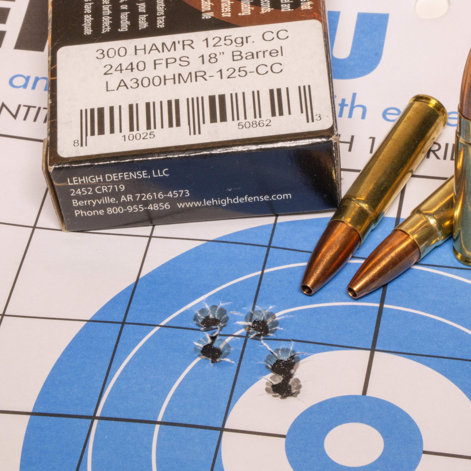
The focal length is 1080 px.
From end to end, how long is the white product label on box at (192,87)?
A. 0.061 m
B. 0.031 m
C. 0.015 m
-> A
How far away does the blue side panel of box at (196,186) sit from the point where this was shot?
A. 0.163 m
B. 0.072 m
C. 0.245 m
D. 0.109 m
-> C
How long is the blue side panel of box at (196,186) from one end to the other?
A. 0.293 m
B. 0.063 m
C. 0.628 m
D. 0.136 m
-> B
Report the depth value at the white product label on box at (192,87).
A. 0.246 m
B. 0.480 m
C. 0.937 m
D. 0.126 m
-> A
